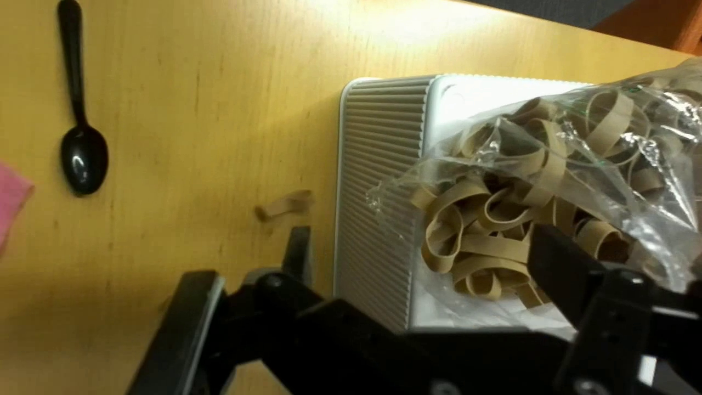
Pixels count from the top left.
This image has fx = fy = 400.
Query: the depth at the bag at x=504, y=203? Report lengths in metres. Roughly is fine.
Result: 0.25 m
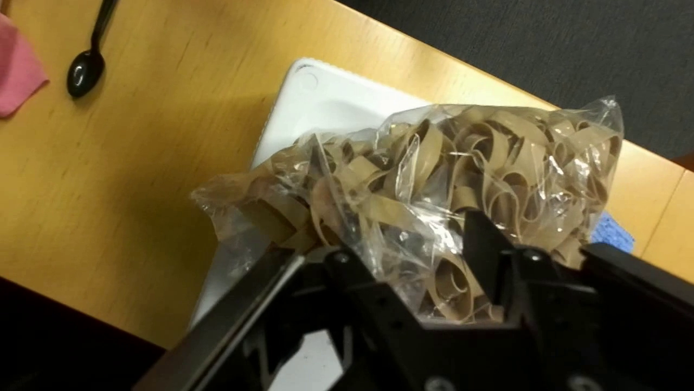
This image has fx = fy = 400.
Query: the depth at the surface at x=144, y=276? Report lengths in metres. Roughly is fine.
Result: 0.47 m
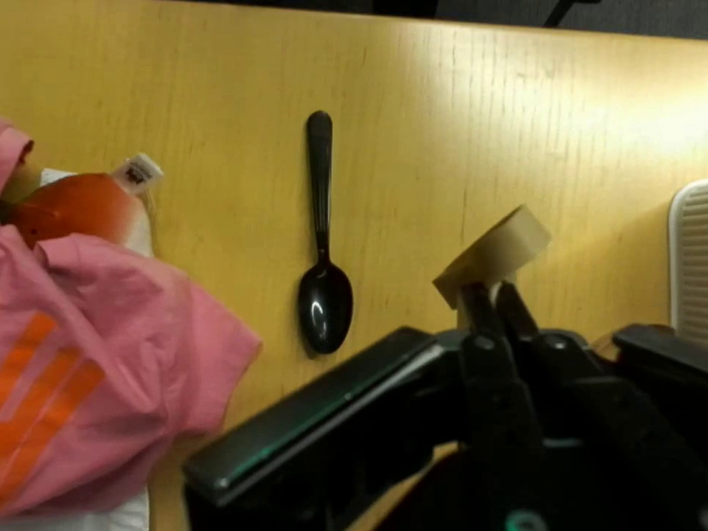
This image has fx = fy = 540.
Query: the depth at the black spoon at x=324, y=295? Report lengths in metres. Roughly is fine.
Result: 0.34 m
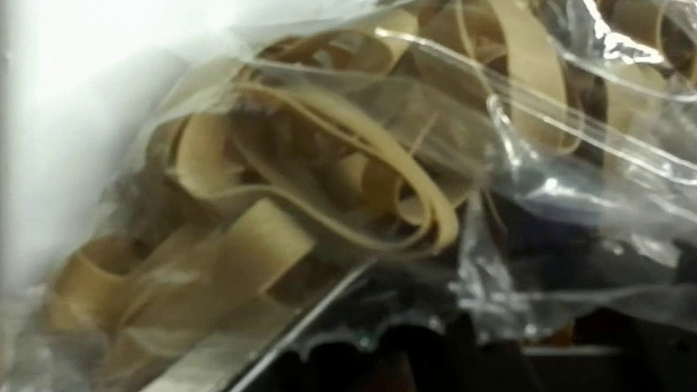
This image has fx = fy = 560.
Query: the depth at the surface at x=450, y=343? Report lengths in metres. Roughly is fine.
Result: 0.09 m
